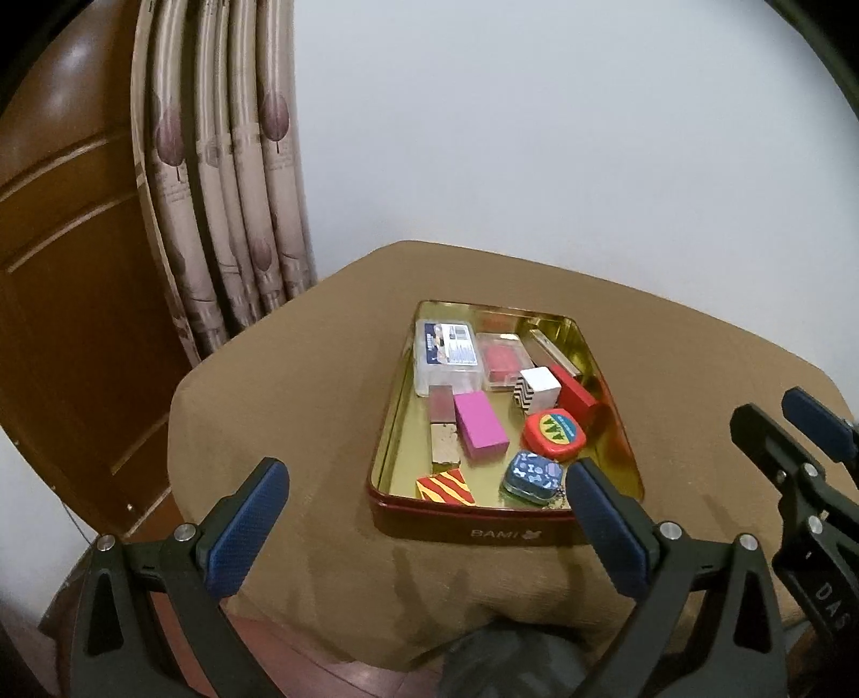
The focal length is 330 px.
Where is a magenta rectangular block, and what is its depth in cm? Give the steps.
Position in the image: (481, 433)
Opposite edges: (461, 431), (499, 419)
Size in the image = √((499 - 461)² + (431 - 419)²) = 40 px
Real size ≈ 3.3 cm
Depth = focal length × real size / size in the image = 330 × 3.3 / 40 = 27.2 cm
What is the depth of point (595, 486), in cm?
9.3
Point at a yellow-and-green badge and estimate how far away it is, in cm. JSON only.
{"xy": [554, 434], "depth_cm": 25.0}
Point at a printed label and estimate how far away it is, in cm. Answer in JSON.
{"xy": [446, 357], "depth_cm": 31.4}
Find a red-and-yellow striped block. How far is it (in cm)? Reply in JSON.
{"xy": [446, 487], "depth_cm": 19.5}
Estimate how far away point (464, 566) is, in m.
0.200
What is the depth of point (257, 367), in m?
0.366
